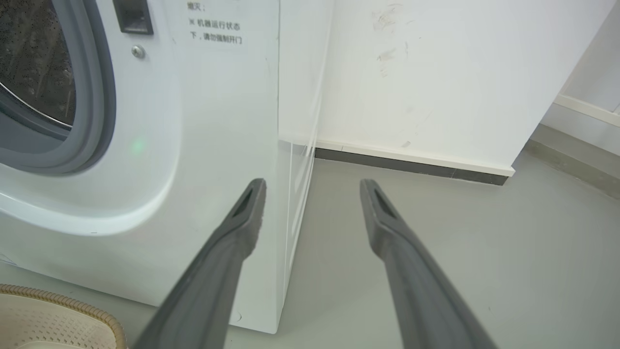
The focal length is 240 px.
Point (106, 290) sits 0.418 m from the camera.
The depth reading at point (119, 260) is 0.321 m.
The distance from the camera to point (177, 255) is 0.288 m.
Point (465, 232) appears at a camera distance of 0.655 m.
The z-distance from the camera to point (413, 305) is 0.062 m.
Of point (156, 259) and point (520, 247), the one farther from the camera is point (520, 247).
